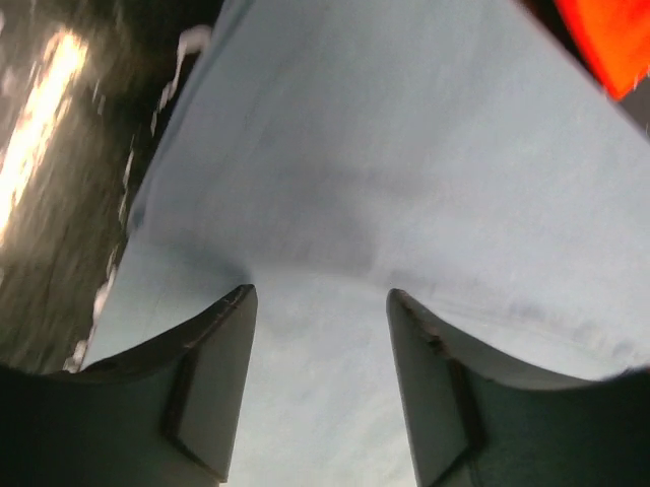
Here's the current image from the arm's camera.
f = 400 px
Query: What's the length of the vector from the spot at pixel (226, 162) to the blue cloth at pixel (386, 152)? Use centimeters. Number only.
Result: 5.9
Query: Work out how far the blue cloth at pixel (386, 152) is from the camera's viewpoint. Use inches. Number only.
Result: 5.8
